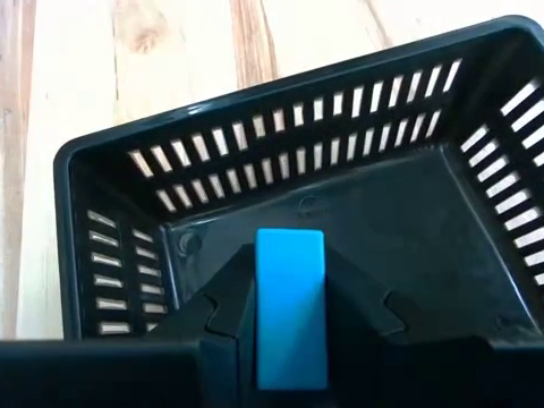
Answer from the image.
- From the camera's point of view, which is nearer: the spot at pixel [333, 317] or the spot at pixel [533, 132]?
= spot at pixel [333, 317]
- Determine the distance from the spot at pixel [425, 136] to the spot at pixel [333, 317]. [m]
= 0.102
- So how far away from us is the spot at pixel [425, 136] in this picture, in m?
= 0.154
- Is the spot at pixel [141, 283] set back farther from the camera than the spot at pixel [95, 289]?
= yes
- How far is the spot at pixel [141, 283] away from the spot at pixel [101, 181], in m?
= 0.037
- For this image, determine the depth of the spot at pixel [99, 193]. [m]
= 0.114
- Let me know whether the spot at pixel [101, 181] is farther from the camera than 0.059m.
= yes
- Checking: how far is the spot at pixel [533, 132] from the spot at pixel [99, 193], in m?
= 0.141
